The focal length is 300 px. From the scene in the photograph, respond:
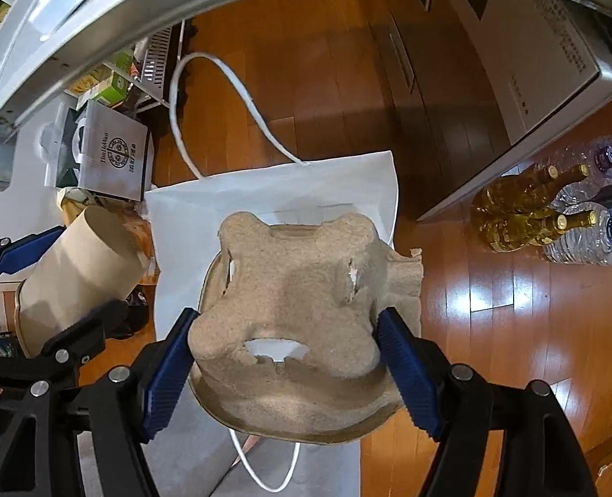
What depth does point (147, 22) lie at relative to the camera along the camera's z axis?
0.071m

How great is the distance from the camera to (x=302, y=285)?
99 millimetres

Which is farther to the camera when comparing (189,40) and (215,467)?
(189,40)

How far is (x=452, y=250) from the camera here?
706mm

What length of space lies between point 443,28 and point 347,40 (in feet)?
2.152

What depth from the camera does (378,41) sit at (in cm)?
67.3

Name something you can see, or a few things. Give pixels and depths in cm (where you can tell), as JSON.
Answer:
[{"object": "torn brown pulp cup carrier", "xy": [295, 302], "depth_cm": 9.6}, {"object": "white cabinet", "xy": [541, 55]}]

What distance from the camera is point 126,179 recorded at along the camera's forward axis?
71.8 cm

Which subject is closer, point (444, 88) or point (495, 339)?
point (444, 88)

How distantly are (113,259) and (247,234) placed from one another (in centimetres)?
7.4

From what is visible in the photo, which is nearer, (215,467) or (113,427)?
(113,427)

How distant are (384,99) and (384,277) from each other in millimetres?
765

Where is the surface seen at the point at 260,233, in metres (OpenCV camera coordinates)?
(-0.017, -0.006, 0.111)

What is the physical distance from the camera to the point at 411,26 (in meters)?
0.345

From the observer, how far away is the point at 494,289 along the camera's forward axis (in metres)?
0.681

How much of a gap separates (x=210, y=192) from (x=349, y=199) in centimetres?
13.2

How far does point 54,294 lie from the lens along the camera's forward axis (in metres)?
0.117

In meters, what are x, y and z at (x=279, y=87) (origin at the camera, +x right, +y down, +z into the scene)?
(-0.075, -0.479, 0.797)
